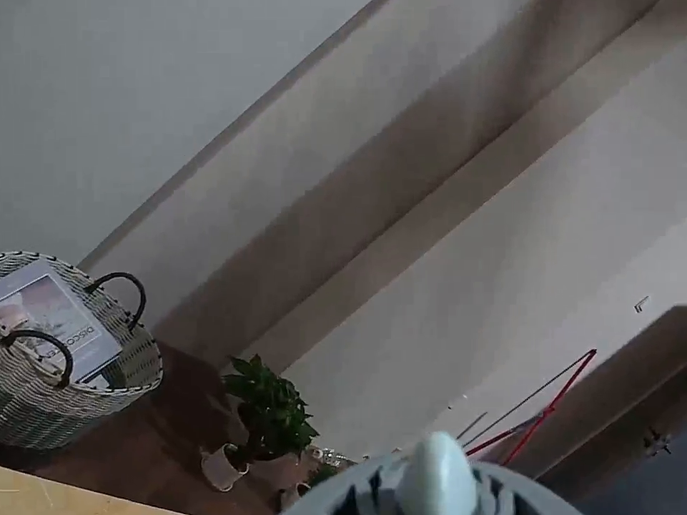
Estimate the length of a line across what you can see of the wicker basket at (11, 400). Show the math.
True size ≈ 36.1 cm
Edge pixels: (33, 450), (73, 266)
Size in pixels = √((73 − 33)² + (450 − 266)²) = 188 px
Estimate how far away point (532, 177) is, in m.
2.16
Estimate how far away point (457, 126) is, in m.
2.13
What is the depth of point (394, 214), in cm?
225.1
